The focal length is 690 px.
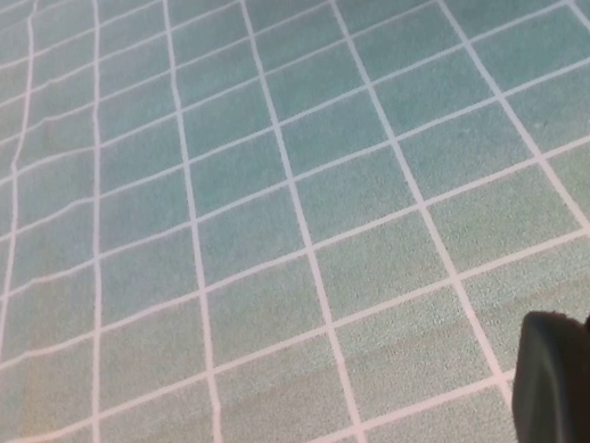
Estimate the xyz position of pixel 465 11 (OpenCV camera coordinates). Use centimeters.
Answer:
(7.9, -9.7, 31.9)

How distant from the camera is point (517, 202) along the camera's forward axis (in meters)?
0.247

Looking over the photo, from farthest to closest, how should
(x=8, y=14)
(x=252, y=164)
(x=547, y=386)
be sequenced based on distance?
(x=8, y=14)
(x=252, y=164)
(x=547, y=386)

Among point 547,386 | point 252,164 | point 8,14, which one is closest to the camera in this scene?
point 547,386

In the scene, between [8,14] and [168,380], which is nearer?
[168,380]

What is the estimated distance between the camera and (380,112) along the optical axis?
0.989 ft

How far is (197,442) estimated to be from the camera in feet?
0.788

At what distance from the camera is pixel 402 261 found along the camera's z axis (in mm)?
251

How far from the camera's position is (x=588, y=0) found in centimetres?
29.4

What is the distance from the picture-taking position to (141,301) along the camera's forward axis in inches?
11.35

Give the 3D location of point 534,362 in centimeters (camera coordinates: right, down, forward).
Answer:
(3.6, 2.1, 10.4)

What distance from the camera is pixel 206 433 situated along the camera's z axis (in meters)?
0.241

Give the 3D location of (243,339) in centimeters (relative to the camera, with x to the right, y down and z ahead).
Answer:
(-1.9, 4.4, 25.8)

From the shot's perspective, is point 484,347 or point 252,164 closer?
point 484,347

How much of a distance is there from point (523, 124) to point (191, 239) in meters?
0.144

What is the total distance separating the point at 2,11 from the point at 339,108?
12.27 inches

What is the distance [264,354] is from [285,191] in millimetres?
75

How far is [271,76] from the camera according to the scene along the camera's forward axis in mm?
345

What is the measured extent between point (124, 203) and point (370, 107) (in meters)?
0.123

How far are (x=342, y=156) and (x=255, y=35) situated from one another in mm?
113

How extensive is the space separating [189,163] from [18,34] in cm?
21.8

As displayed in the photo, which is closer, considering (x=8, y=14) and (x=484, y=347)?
(x=484, y=347)

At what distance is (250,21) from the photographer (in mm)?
382
